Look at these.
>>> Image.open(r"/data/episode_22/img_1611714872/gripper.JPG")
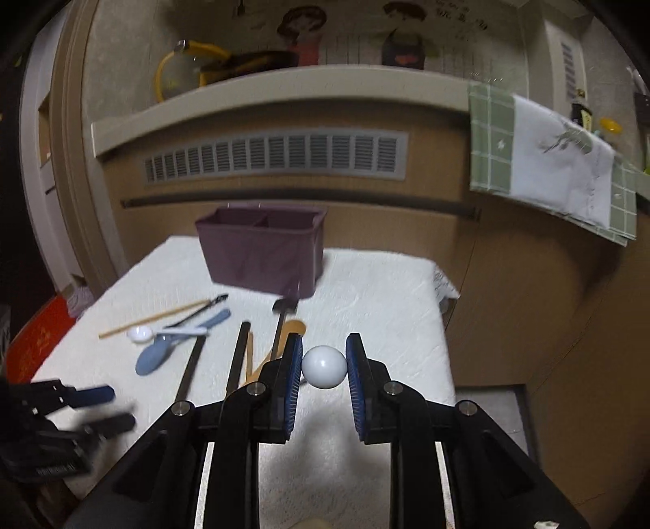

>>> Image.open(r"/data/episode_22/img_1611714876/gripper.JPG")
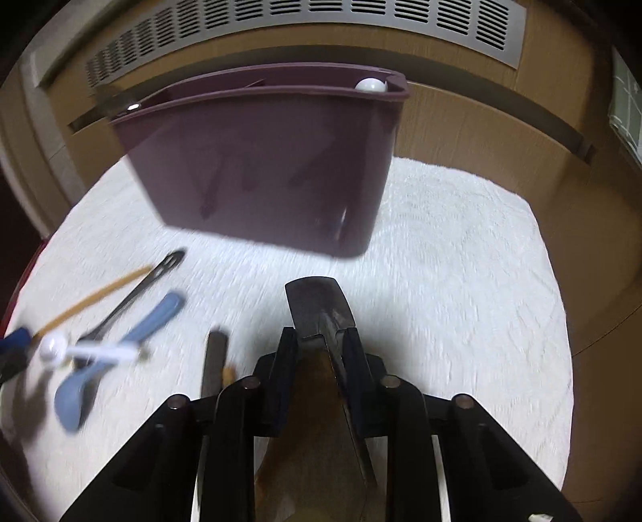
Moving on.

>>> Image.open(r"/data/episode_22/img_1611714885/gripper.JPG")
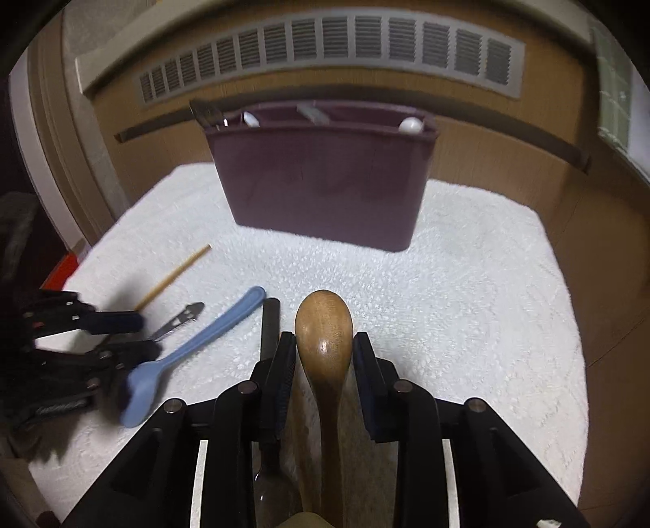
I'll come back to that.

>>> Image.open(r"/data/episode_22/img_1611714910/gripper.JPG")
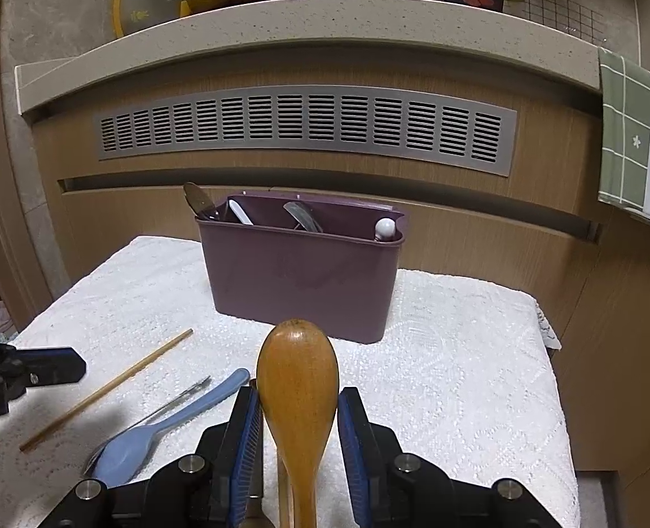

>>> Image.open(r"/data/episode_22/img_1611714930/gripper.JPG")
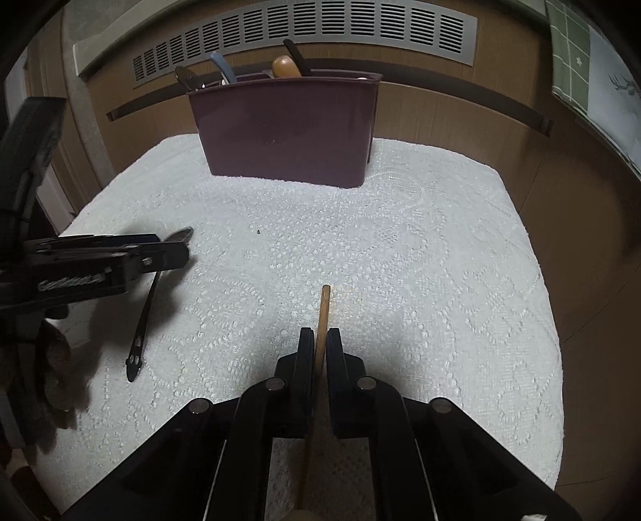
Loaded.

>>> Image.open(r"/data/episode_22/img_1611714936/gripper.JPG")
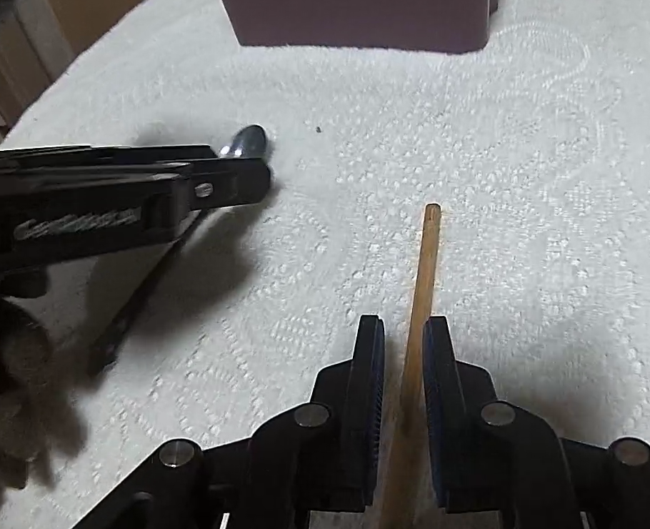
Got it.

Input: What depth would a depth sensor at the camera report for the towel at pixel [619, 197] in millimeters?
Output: 147 mm
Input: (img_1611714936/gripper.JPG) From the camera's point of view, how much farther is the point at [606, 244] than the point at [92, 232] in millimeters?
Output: 37 mm
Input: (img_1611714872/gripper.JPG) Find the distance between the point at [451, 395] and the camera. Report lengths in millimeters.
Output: 216 mm
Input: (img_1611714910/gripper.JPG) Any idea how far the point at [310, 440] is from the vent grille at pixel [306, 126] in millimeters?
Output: 361 mm
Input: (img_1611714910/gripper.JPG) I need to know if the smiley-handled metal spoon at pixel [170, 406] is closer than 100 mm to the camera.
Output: no
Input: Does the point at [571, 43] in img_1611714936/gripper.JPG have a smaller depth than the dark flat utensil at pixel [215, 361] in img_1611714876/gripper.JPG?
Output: no
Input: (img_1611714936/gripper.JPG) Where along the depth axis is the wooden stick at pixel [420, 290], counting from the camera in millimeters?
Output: 152 mm
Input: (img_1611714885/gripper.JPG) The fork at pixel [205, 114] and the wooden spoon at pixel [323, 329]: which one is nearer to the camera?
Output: the wooden spoon
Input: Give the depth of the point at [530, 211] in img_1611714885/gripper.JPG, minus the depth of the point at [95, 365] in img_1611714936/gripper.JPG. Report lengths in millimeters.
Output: 78 mm
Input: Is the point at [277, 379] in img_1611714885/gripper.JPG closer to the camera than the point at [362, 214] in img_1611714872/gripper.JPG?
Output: yes
